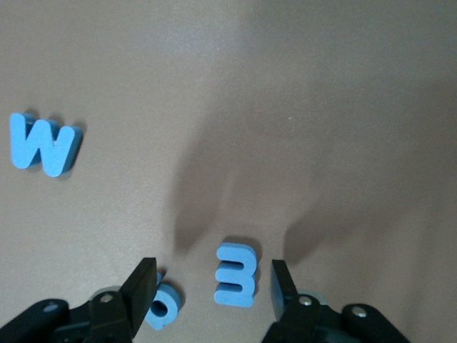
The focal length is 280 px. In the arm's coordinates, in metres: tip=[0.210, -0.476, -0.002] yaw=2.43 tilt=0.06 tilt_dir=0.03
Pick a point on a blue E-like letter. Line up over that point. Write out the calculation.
Blue E-like letter: pixel (235, 285)
Going straight down, the gripper lands at: (213, 279)
Gap right in the picture ≈ 0.014 m
Gap up in the picture ≈ -0.007 m
Picture right, in the arm's axes = (cos(yaw), sin(yaw)) = (cos(2.43), sin(2.43)) = (-0.757, 0.653)
Picture up, in the arm's axes = (-sin(yaw), cos(yaw)) = (-0.653, -0.757)
Move = gap right × picture right + gap up × picture up = 0.014 × (-0.757, 0.653) + (-0.007) × (-0.653, -0.757) = (-0.006, 0.014) m
Target = tip + move = (0.210, -0.476) + (-0.006, 0.014) = (0.204, -0.462) m
Length of the move = √((-0.006)² + 0.014²) = 0.015 m
Lined up before the move (within 0.02 m)? 0.015 < 0.02, so yes
